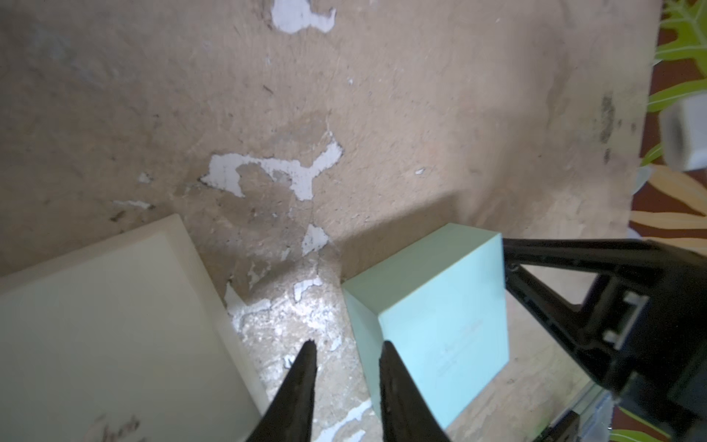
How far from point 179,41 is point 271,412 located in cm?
11.8

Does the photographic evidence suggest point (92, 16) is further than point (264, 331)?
No

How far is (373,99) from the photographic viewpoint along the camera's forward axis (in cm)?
13.4

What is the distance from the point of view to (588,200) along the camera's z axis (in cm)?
30.1

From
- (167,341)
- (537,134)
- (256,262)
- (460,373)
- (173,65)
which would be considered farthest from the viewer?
(537,134)

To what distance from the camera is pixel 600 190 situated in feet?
1.04

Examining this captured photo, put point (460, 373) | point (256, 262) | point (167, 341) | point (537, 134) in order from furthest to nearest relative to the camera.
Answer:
point (537, 134)
point (460, 373)
point (256, 262)
point (167, 341)

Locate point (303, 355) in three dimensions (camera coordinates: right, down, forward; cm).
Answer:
(-1.6, 4.4, 8.5)

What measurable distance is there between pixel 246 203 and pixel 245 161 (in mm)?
17

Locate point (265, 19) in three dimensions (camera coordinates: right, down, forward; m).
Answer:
(-0.035, -0.077, 0.103)

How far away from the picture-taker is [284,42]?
0.11 m

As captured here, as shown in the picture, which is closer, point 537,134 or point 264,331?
point 264,331

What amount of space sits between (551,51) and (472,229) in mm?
186

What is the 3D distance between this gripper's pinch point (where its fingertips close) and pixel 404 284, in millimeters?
43

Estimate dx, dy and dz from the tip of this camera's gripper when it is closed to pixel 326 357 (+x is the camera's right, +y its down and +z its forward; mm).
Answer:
(-14, 23, 43)

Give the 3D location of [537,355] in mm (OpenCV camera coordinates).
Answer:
(215, 149, 284)

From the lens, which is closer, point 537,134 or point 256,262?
point 256,262

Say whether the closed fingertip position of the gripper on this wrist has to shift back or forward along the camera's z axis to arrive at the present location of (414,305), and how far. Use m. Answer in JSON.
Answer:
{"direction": "forward", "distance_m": 0.021}

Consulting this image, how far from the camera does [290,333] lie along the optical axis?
12.6 centimetres

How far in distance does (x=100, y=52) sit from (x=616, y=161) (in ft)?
1.67

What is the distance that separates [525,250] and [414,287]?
0.281 feet

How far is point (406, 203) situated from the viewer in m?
0.15

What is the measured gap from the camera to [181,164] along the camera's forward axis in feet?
0.31

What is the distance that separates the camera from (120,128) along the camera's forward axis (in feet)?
0.28

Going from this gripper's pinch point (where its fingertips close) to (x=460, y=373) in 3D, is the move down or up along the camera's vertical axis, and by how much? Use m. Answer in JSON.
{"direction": "down", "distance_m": 0.033}

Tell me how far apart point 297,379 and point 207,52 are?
0.372 feet

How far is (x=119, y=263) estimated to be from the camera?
6.2 centimetres
